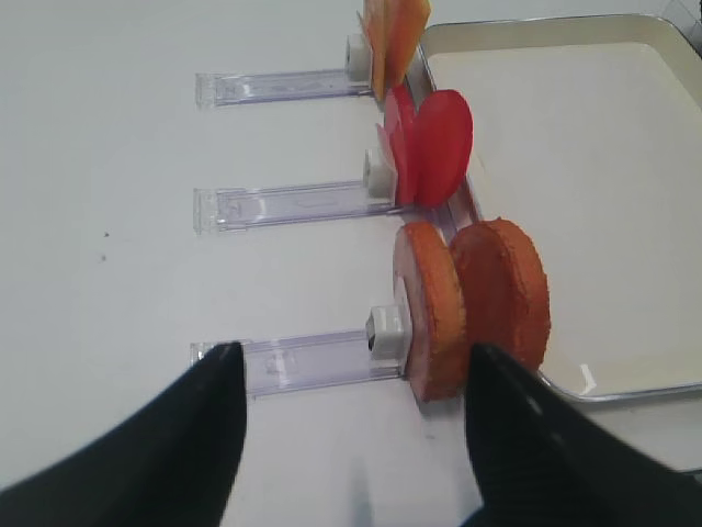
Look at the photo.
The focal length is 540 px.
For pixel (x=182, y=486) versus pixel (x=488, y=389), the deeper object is pixel (x=488, y=389).
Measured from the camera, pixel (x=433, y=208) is 40.4 cm away.
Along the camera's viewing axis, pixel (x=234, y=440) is 10.9 cm out.
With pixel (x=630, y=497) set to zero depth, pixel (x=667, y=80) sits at 43.0 cm.
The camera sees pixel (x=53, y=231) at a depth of 38.4 cm.
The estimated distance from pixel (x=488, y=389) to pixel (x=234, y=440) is 5.2 cm.
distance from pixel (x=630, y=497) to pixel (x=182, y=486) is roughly 6.1 cm
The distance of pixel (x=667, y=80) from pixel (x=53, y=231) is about 52.9 cm.
